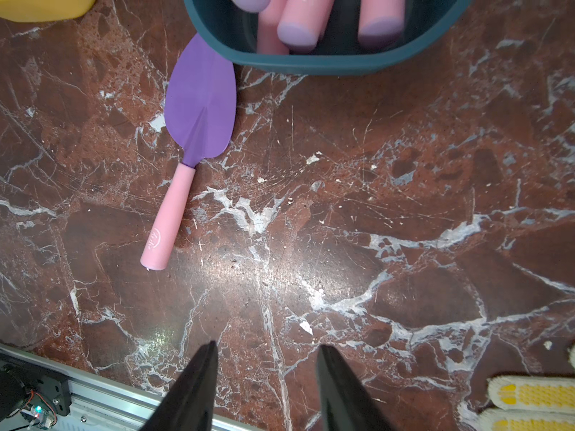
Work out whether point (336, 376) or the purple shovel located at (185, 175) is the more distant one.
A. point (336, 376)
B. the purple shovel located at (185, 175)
B
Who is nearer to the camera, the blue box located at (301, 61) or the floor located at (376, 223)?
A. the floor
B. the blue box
B
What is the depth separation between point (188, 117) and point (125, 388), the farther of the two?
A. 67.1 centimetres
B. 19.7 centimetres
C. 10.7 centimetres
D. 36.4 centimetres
C
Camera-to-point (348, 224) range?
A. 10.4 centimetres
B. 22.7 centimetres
B
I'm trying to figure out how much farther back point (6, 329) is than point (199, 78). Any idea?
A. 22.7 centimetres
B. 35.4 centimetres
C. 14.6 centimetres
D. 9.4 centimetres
C
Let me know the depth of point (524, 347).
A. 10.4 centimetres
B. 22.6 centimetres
B
